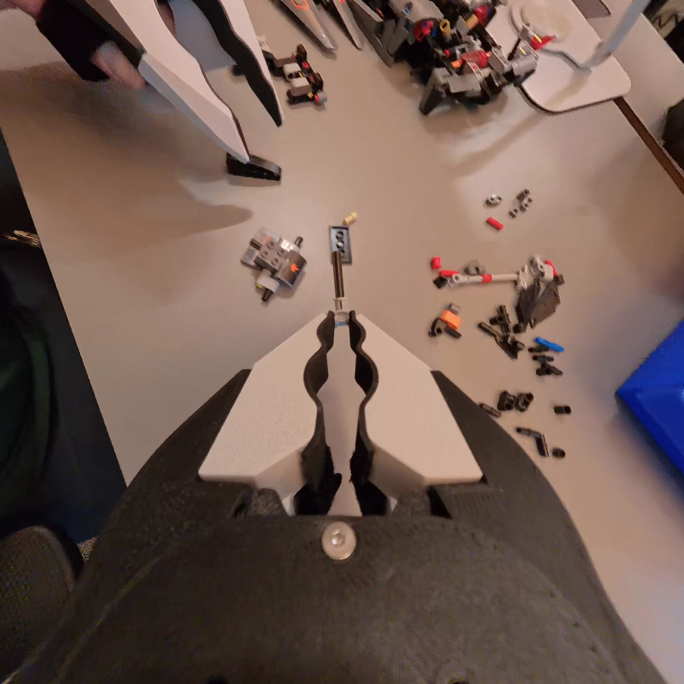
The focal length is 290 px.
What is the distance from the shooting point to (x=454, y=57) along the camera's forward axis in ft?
0.89

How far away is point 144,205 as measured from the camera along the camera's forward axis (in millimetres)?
203

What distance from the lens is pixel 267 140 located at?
23.6cm

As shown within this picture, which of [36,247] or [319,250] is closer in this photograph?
[319,250]

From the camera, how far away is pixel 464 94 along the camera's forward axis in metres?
0.26

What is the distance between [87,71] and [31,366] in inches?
7.70

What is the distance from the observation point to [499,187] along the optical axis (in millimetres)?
272

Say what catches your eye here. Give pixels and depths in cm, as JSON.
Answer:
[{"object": "blue box", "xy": [655, 392], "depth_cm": 19.7}]

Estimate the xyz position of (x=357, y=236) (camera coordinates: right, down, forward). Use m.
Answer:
(0.012, -0.084, 0.230)

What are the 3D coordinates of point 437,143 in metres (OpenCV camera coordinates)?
(0.090, -0.187, 0.271)

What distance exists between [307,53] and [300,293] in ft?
0.79

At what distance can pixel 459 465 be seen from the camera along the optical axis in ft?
0.22

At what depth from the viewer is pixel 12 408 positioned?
197 millimetres

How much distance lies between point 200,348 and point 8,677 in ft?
0.73

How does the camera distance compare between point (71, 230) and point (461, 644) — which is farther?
point (71, 230)

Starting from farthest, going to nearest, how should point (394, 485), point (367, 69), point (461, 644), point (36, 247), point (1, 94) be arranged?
point (367, 69) > point (36, 247) > point (1, 94) > point (394, 485) > point (461, 644)

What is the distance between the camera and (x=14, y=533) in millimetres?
191

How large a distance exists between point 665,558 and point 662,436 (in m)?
0.09
